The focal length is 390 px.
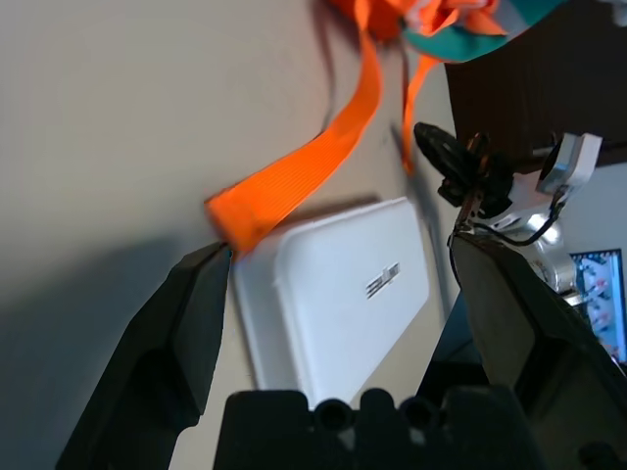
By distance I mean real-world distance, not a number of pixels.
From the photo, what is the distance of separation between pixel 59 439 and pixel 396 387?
0.874 feet

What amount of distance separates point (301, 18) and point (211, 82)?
4.46 inches

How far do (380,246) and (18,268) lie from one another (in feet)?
0.611

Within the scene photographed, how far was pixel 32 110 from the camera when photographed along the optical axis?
0.335 ft

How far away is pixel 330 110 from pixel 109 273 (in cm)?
19.6

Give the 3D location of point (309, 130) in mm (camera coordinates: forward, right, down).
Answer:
(238, -3, -66)

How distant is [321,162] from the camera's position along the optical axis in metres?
0.230

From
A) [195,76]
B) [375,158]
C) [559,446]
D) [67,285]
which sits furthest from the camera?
[375,158]

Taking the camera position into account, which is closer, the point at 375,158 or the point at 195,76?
the point at 195,76

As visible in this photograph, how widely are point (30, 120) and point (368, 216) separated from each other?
174 mm

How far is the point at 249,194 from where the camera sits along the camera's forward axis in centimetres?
17.7

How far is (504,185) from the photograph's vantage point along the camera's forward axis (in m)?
0.406

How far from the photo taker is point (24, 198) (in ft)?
0.322

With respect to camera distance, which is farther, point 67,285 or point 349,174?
point 349,174

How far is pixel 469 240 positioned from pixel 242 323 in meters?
0.099

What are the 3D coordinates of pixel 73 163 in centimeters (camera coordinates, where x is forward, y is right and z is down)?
(11.0, -6.9, -2.2)

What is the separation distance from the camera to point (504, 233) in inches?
16.78

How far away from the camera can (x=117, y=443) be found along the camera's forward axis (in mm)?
64

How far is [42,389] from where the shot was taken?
9.9cm

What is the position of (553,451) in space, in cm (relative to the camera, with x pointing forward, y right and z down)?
(7.5, 4.7, 4.2)

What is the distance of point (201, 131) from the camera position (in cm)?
15.7

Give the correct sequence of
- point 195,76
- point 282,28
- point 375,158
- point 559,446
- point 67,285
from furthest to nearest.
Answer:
point 375,158, point 282,28, point 195,76, point 67,285, point 559,446
